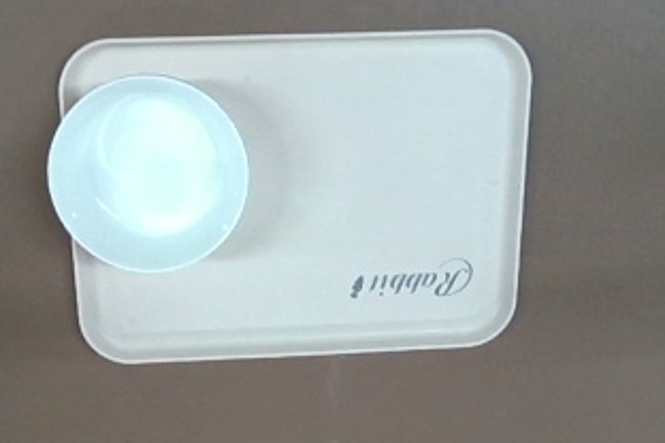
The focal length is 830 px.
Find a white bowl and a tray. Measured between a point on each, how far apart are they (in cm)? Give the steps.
White bowl: pixel (146, 152), depth ≈ 52.8 cm
Tray: pixel (374, 241), depth ≈ 57.2 cm
Offset across the image ≈ 16.2 cm
Depth offset = 57.2 - 52.8 = 4.4 cm
Total distance = √(offset across the image² + depth offset²) = √(16.2² + 4.4²) = 16.8 cm
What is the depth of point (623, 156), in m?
0.566
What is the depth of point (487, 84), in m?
0.545
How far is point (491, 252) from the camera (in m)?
0.579
